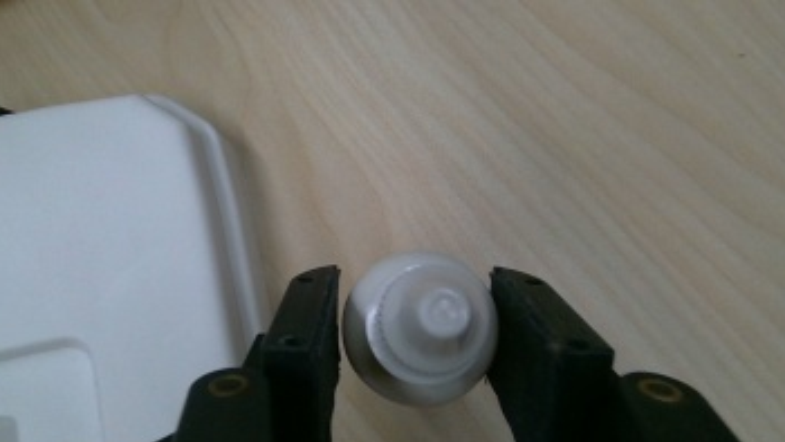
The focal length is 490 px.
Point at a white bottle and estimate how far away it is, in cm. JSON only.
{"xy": [420, 317], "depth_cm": 8.4}
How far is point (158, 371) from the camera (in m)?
0.115
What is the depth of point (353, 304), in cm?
9.2
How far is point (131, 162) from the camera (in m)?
0.123
